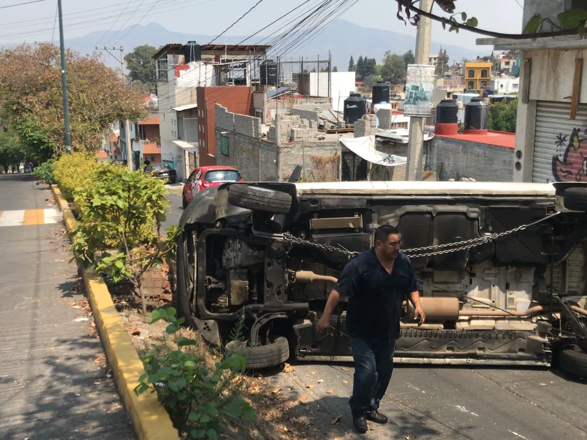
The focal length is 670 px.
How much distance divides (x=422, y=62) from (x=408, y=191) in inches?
231

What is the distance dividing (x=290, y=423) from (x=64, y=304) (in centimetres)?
383

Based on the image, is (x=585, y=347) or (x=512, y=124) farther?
(x=512, y=124)

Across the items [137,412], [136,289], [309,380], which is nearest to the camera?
[137,412]

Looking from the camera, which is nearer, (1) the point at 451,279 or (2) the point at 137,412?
(2) the point at 137,412

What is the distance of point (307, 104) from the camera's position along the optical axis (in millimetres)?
44426

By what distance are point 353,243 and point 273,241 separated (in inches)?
31.0

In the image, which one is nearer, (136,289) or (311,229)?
(311,229)

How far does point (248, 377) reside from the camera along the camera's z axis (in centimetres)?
603

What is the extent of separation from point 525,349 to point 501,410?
1144 millimetres

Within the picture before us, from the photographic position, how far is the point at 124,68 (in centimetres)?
5276

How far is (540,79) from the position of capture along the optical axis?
487 inches

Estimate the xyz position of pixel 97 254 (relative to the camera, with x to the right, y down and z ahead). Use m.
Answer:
(-2.63, 0.46, 8.92)

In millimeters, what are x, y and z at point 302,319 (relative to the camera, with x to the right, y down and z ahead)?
(87, 987, 6666)

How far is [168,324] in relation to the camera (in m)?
7.54

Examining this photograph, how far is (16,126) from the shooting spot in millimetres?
36479

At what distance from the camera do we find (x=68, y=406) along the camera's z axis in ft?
16.2

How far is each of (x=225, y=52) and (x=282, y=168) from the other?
34.4 metres

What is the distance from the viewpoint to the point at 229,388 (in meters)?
5.08

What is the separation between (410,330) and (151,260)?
10.4 ft

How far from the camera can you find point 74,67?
36.4 meters

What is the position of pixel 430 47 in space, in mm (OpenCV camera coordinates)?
(2353, -2959, 11563)

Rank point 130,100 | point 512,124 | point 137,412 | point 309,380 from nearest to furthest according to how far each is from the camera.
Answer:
point 137,412 < point 309,380 < point 130,100 < point 512,124
